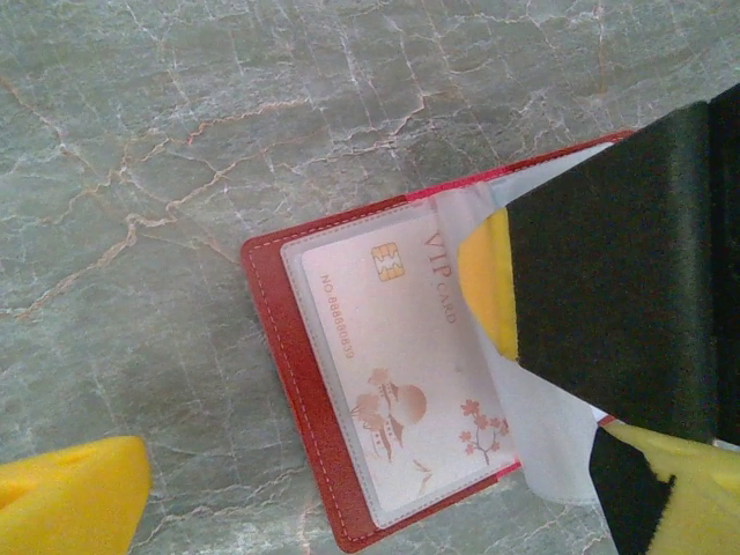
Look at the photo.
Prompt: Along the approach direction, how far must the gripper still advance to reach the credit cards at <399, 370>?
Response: 51 mm

